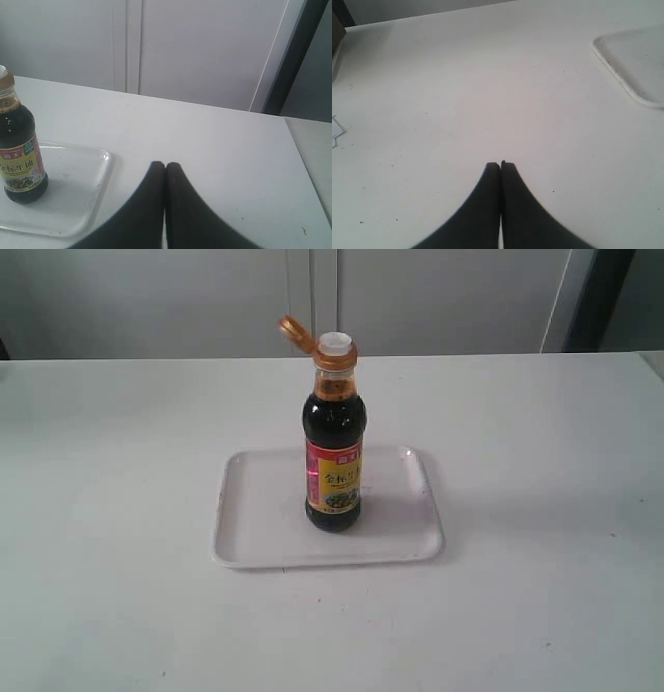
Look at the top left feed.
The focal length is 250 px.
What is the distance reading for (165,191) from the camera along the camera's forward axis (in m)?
0.093

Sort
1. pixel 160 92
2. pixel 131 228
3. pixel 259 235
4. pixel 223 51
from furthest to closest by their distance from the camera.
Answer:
pixel 160 92 → pixel 223 51 → pixel 259 235 → pixel 131 228

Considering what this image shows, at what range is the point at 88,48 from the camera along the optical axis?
3.403ft

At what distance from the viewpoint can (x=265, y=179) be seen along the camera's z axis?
525mm

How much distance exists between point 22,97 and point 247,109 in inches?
32.06

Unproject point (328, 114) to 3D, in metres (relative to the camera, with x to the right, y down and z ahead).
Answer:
(0.589, 0.007, 0.934)

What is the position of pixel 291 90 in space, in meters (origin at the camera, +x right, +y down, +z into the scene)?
(0.464, -0.084, 0.945)

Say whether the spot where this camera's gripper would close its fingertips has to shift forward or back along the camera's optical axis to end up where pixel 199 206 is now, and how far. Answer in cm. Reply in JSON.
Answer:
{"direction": "back", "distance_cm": 4.0}

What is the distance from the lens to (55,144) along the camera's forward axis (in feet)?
1.837

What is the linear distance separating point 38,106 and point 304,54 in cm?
84.1

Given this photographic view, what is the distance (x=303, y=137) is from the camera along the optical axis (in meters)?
0.653

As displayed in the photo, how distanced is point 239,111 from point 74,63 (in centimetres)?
73.0

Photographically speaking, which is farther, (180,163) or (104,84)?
(104,84)

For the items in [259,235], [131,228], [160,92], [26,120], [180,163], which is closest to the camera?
[131,228]

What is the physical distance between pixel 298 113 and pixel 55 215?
898 mm

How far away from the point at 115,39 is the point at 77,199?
2.268 feet

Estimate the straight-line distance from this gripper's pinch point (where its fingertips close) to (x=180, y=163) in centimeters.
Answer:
43.2

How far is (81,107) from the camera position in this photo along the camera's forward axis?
0.689m

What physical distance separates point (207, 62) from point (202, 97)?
159 millimetres

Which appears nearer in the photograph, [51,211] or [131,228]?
[131,228]

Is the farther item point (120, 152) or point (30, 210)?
point (120, 152)

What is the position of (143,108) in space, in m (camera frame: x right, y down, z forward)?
(-0.060, -0.012, 0.706)

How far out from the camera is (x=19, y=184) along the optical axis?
408 mm

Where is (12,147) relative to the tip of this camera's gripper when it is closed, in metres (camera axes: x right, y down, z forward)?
(-0.215, 0.016, 0.243)

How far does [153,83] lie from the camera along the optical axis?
3.564ft

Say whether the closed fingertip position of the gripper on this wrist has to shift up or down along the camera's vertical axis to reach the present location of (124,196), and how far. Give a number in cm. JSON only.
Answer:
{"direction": "down", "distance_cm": 12.1}

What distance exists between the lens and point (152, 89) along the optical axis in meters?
1.102
